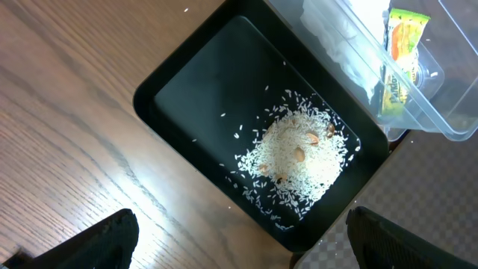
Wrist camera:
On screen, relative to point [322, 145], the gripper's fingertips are lower.
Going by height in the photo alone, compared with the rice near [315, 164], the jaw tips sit lower.
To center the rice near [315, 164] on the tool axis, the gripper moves 101 mm to the right and 107 mm down.
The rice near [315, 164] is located 254 mm from the end effector's fingertips.
